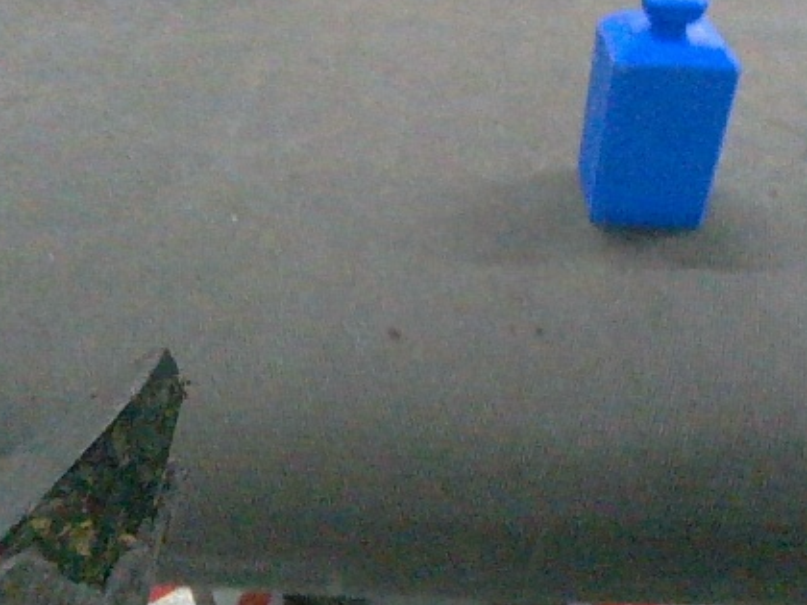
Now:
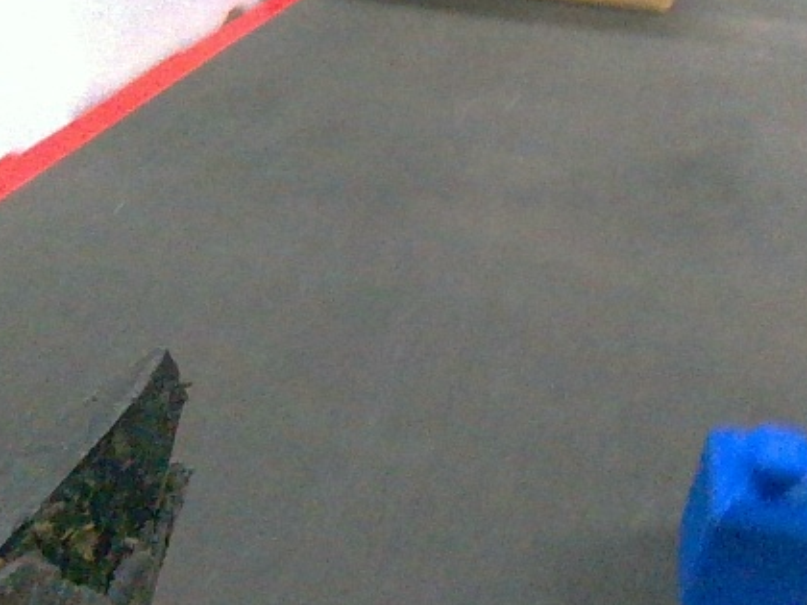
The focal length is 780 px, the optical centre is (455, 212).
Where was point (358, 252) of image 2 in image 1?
[201, 25]
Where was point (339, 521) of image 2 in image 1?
[205, 196]
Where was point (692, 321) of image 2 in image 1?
[561, 47]
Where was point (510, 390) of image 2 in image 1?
[383, 98]
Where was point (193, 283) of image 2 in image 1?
[7, 55]
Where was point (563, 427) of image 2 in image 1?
[444, 116]
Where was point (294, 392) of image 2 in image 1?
[140, 117]
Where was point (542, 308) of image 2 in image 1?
[408, 47]
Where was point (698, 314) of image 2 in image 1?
[565, 43]
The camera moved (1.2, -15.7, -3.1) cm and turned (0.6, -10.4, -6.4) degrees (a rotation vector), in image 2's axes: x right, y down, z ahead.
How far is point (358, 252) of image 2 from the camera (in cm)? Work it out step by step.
Match in image 1: (201, 25)
Lens distortion: small
Without the rotation = (201, 25) rotated by (-0.6, 10.4, 6.4) degrees = (371, 22)
Shift in y = 22 - 252 = -230 px
Pixels from centre = 22 - 212 = -190 px
Depth = (focal length * move down - pixels from centre * move ahead) / shift = (780 * (-15.7) - (-190) * (-3.1)) / (-230) = (-12246 - 589) / (-230) = -12835 / (-230) = 55.8 cm
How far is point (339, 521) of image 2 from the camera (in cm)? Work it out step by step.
Match in image 1: (205, 196)
Lens distortion: small
Without the rotation = (205, 196) rotated by (-0.6, 10.4, 6.4) degrees = (357, 186)
Shift in y = 186 - 521 = -335 px
Pixels from centre = 186 - 212 = -26 px
Depth = (focal length * move down - pixels from centre * move ahead) / shift = (780 * (-15.7) - (-26) * (-3.1)) / (-335) = (-12246 - 80.6) / (-335) = -12326.6 / (-335) = 36.8 cm
